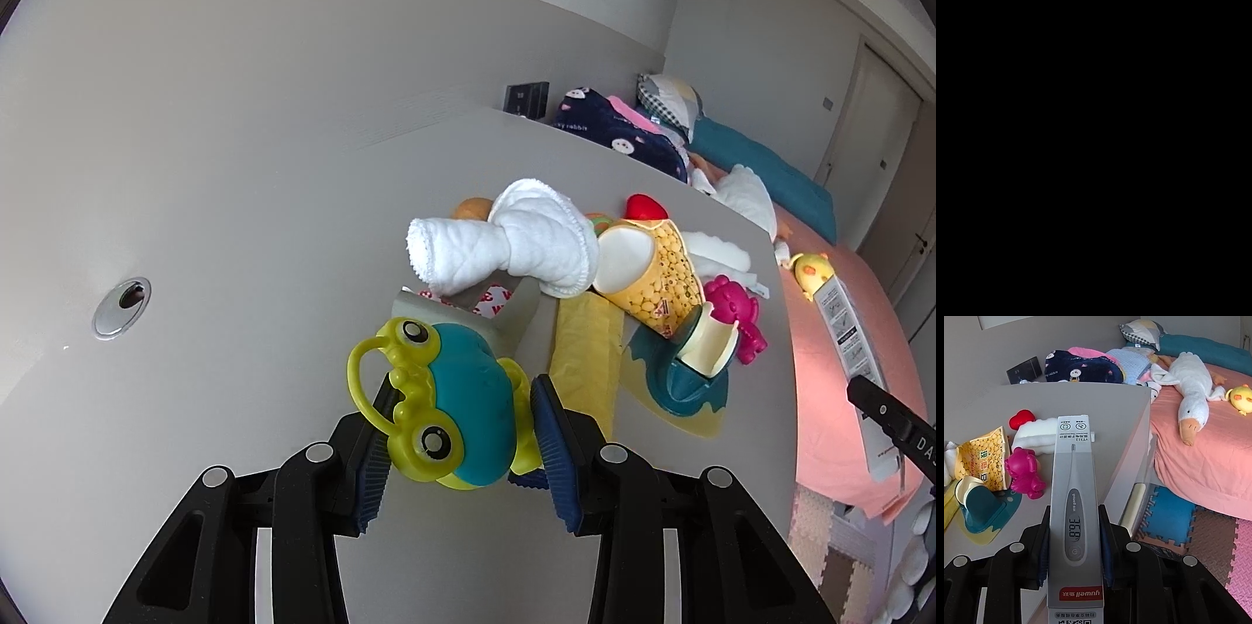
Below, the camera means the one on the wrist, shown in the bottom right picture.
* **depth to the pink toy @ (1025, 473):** 19.8 cm
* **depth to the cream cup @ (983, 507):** 17.7 cm
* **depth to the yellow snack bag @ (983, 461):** 23.0 cm
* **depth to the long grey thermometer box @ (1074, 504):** 11.0 cm
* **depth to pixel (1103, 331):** 113.5 cm
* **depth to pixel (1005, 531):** 18.0 cm
